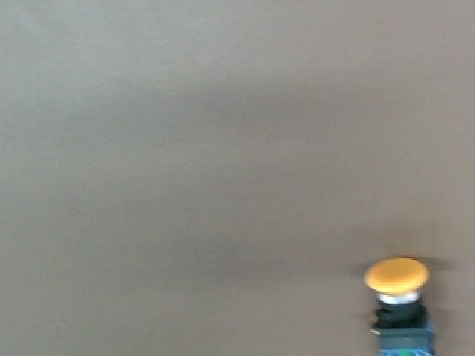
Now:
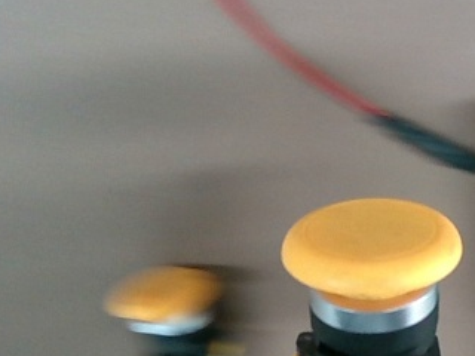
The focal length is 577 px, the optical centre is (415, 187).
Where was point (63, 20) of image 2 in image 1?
out of view
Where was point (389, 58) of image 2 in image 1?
out of view
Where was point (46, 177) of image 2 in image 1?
[469, 212]
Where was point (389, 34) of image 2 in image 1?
out of view
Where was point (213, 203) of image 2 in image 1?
out of view
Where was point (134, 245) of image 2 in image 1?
out of view
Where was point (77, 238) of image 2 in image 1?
out of view
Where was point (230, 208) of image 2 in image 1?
out of view
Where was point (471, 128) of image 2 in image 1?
out of view
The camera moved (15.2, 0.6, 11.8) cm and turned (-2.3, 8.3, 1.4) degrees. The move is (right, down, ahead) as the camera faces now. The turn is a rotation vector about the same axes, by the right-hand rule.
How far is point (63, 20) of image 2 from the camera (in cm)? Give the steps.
In image 1: out of view, so can't triangulate
Estimated depth ≈ 24.2 cm
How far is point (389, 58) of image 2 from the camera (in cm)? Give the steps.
In image 1: out of view, so can't triangulate
Estimated depth ≈ 25.8 cm
